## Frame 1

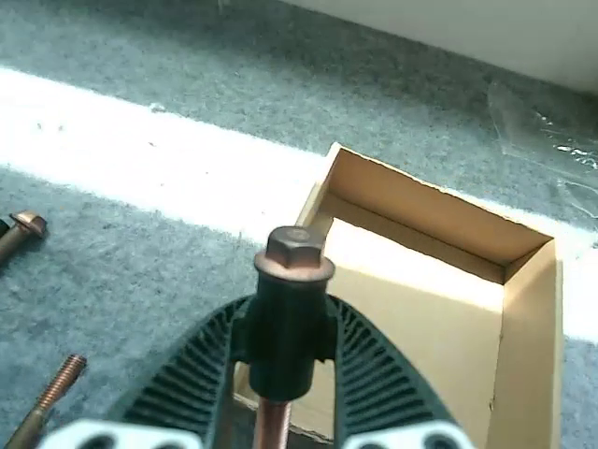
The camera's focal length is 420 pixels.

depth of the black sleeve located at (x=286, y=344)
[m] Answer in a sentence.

It's roughly 0.108 meters from the lens.

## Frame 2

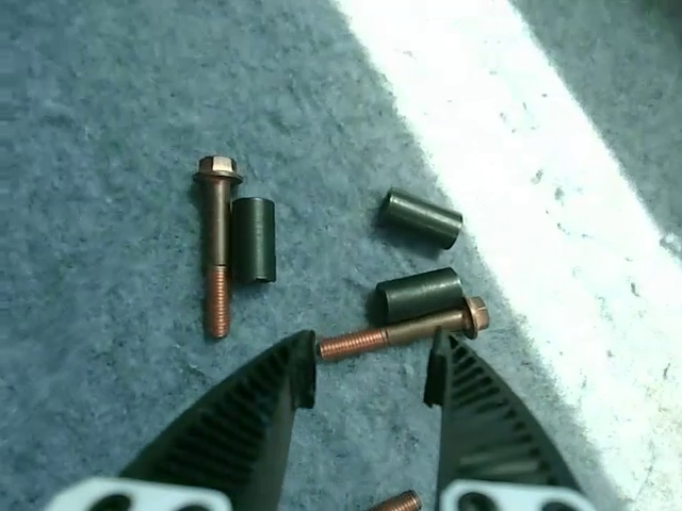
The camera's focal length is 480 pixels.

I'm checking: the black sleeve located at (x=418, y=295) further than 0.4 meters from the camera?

no

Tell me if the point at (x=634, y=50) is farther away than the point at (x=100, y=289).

yes

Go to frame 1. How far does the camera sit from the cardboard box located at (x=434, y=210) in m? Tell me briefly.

Roughly 0.275 meters from the viewpoint.

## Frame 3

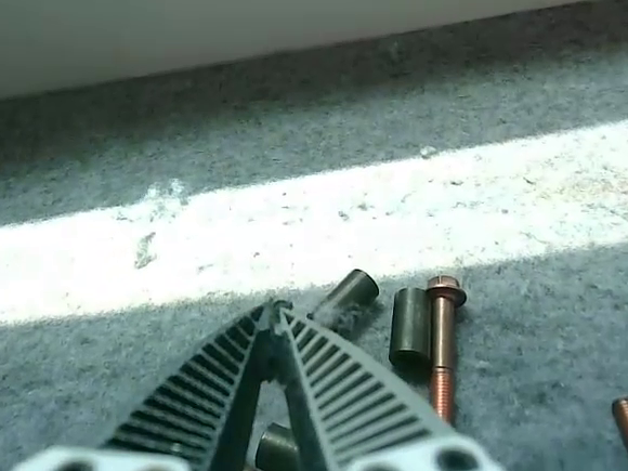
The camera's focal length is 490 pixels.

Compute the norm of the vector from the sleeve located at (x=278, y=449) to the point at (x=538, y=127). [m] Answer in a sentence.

It's about 0.265 meters.

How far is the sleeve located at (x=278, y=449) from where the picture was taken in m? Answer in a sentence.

It's roughly 0.187 meters from the lens.

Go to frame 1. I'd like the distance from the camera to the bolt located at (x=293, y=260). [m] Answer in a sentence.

It's roughly 0.104 meters from the lens.

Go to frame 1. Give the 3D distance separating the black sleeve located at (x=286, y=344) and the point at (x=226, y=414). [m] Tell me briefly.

About 0.025 meters apart.

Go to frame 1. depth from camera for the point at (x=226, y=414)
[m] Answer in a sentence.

It's about 0.087 meters away.

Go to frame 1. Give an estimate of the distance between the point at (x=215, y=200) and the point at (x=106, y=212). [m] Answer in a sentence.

I'd say 0.066 meters.

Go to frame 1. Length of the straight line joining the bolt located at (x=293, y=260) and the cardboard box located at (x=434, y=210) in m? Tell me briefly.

Somewhere around 0.192 meters.

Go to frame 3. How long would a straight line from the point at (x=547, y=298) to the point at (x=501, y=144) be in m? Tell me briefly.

0.122 meters or so.

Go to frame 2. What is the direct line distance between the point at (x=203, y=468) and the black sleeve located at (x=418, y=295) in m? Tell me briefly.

Approximately 0.136 meters.

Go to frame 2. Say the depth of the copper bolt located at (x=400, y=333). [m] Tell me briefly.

About 0.206 meters from the camera.

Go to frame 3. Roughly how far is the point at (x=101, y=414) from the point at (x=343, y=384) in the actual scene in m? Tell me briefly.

~0.167 meters

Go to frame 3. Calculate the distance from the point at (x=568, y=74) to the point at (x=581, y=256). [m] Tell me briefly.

Roughly 0.182 meters in a straight line.

